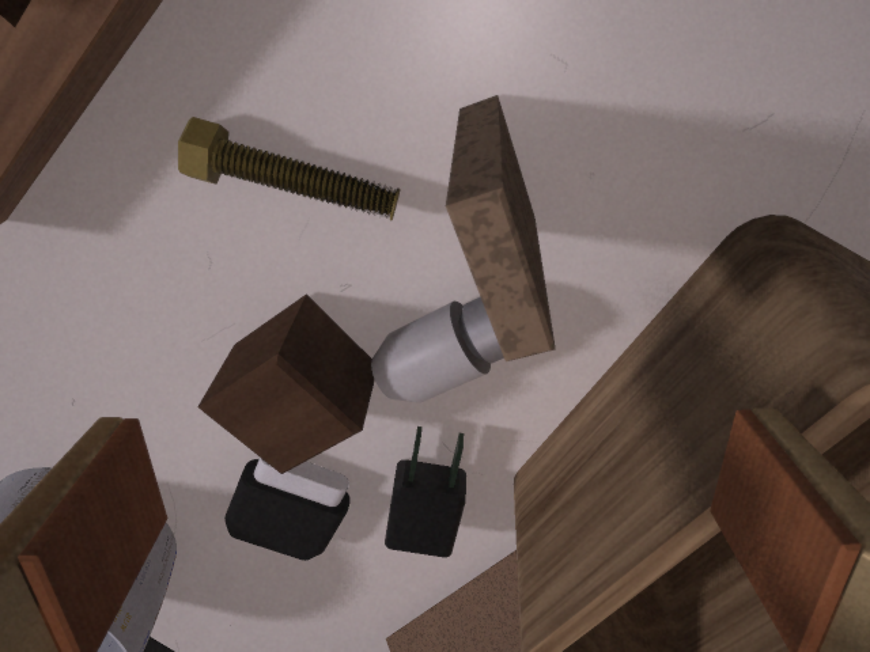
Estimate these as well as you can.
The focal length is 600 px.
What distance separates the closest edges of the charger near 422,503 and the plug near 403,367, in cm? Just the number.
1.8
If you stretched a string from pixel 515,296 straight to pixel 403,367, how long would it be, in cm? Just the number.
6.1
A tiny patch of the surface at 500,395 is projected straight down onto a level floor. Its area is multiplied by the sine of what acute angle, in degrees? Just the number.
90
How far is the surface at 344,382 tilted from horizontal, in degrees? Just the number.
90
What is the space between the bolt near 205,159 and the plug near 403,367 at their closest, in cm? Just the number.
2.6
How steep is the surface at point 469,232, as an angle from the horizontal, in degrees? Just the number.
1
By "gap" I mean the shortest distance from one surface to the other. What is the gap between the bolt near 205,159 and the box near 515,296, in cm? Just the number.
1.8
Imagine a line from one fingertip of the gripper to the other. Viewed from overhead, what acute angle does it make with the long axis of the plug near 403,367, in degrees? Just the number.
32
